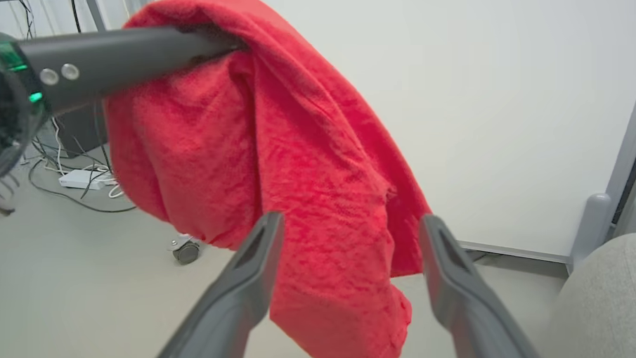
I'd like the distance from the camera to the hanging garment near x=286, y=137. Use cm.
14.4

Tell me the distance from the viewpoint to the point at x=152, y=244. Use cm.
105.9

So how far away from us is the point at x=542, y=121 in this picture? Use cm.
58.8

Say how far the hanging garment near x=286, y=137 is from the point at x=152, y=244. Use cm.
105.4

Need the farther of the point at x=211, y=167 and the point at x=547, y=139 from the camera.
point at x=547, y=139

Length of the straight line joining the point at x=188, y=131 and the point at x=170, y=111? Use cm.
0.9

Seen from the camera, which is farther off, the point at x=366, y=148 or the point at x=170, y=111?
point at x=366, y=148

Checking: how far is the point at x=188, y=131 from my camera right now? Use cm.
13.5

